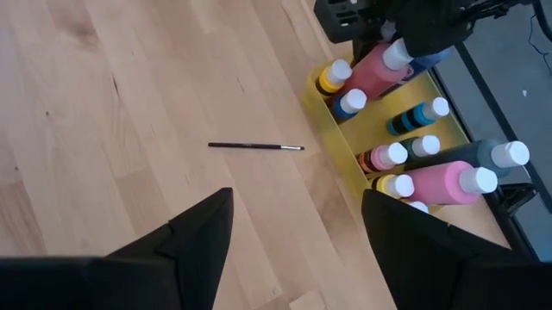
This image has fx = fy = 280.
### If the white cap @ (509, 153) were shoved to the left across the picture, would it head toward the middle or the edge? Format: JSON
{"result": "the middle"}

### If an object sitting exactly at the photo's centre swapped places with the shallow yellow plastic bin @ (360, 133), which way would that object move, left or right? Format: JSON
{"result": "right"}

